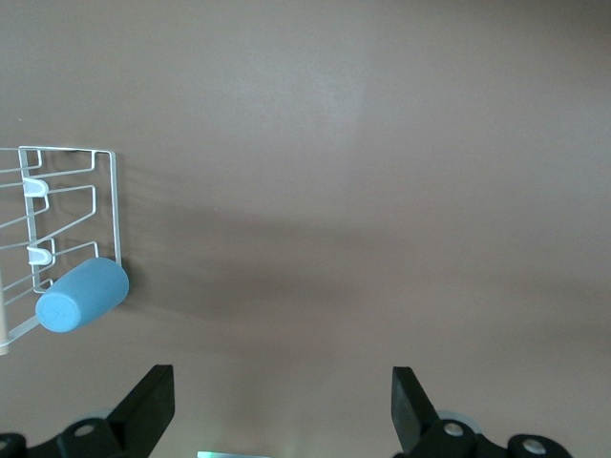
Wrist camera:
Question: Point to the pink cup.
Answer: No pink cup in this image

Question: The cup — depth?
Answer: 18.0 inches

